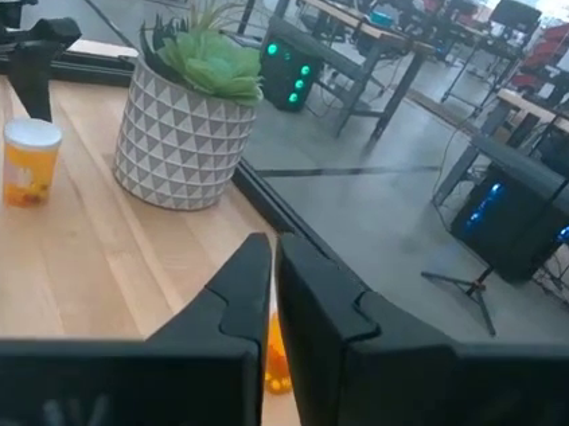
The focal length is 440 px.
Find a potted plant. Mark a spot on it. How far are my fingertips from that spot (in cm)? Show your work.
Where the fingertips would meet: pixel (270, 262), depth ≈ 10.9 cm
Potted plant: pixel (195, 94), depth ≈ 38.7 cm
Ahead = object depth − fingertip depth = 38.7 − 10.9 = 27.8 cm
Right of the fingertips ≈ -4.0 cm
Down from the fingertips ≈ -10.1 cm
Total distance = √(ahead² + right² + down²) = √(27.8² + (-4.0)² + (-10.1)²) = 29.8 cm
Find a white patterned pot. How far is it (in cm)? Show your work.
Location: (186, 128)
Edges: (122, 120), (233, 169)
Size in pixels = √((233 − 122)² + (169 − 120)²) = 121 px
Physical size ≈ 12.1 cm
Distance from the camera = focal length × physical size ÷ size in pixels = 440 × 12.1 ÷ 121 = 44.0 cm
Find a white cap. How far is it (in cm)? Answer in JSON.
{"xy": [28, 133], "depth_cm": 35.7}
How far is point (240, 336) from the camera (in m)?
0.060
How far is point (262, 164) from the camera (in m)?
2.784
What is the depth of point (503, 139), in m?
2.892
